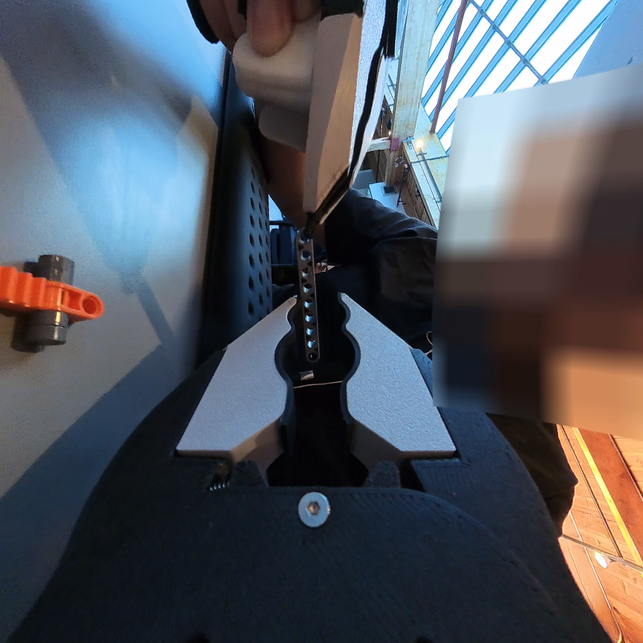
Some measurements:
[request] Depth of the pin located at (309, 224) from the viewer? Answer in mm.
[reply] 117
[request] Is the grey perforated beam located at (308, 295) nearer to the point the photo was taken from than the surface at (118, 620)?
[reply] Nope
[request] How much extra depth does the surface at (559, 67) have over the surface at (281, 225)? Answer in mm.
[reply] 1783
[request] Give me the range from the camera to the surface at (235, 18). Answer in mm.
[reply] 131
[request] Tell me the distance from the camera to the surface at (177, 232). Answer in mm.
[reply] 152
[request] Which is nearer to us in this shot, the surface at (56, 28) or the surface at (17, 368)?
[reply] surface at (17, 368)
